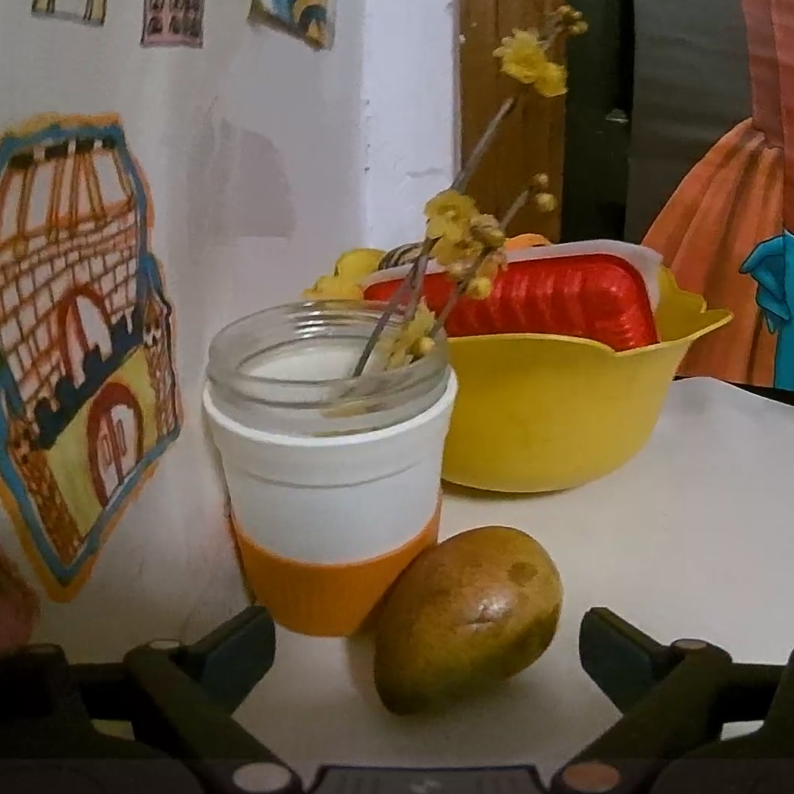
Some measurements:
Does the tan fruit @ (469, 614) have a width below 1in? Answer yes or no. no
Which side is the orange dress @ (781, 173) on compared to the tan fruit @ (469, 614) in the image, right or left? right
The yellow bowl @ (549, 413): which way does the orange dress @ (781, 173) have to move to get there, right or left? left
The yellow bowl @ (549, 413) remains still. In the picture, must the orange dress @ (781, 173) travel down or up to get to it? down
Depth check: is the orange dress @ (781, 173) closer to or farther from the camera than the yellow bowl @ (549, 413) is? Answer closer or farther. farther
Moving the yellow bowl @ (549, 413) toward the tan fruit @ (469, 614): up or down, as seen in the picture? down
In camera depth, does carrying the orange dress @ (781, 173) to the tan fruit @ (469, 614) take it farther from the lens or closer to the lens? closer
